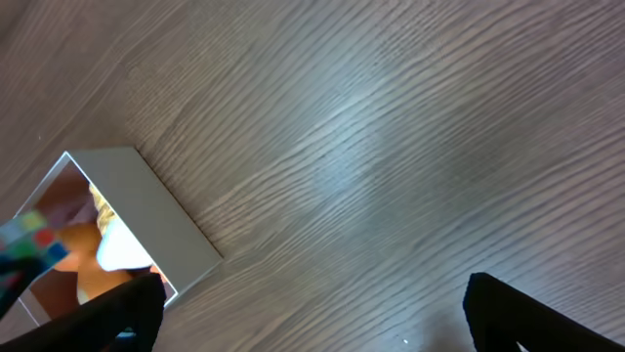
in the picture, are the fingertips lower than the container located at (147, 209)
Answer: yes
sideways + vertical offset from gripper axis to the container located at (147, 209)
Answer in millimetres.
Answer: 190mm left, 118mm down
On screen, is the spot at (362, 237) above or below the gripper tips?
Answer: above
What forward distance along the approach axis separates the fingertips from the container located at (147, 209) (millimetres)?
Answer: 244mm
